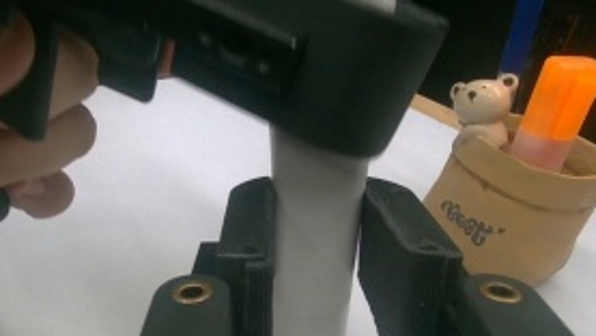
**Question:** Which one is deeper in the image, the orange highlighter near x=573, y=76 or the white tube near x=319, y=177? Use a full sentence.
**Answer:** Of the white tube near x=319, y=177 and the orange highlighter near x=573, y=76, the more remote from the camera is the orange highlighter.

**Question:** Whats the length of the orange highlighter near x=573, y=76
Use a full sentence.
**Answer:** The estimate for the length of the orange highlighter near x=573, y=76 is 5.2 centimeters.

